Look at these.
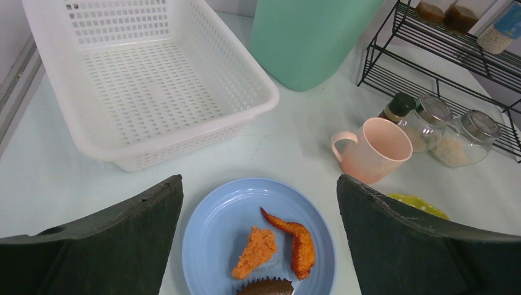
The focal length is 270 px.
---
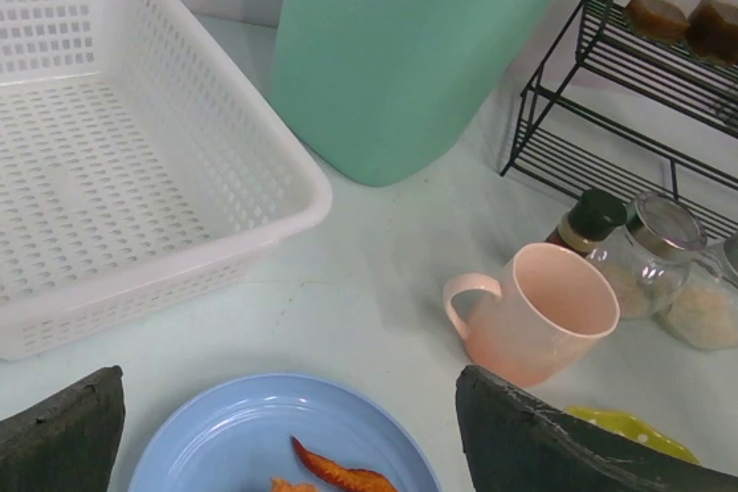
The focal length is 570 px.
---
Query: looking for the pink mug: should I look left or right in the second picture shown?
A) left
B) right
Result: B)
